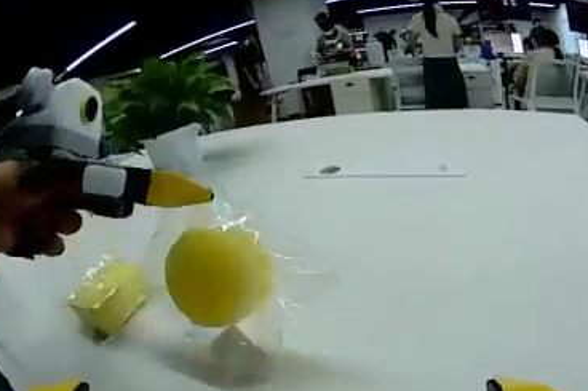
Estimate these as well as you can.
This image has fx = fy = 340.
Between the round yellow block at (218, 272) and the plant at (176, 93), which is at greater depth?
the plant
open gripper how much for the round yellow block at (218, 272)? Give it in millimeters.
86 mm
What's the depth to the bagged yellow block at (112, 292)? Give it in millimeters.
334 mm
